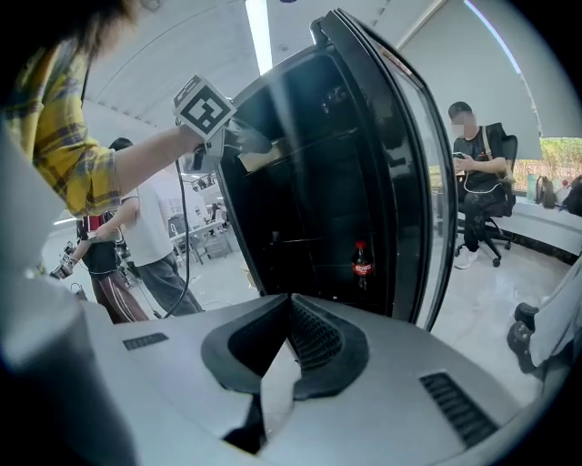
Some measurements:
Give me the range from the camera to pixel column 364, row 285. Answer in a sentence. From the viewpoint of this photo, pixel column 364, row 285 is 36.4 centimetres away.
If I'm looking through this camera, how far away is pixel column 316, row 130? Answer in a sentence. Pixel column 316, row 130 has a depth from the camera of 22.7 centimetres.
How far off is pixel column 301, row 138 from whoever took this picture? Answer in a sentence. The camera sees pixel column 301, row 138 at a depth of 24.9 centimetres.
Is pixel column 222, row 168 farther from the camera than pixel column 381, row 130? yep
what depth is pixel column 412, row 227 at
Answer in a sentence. The range from the camera to pixel column 412, row 227 is 14.1 centimetres.
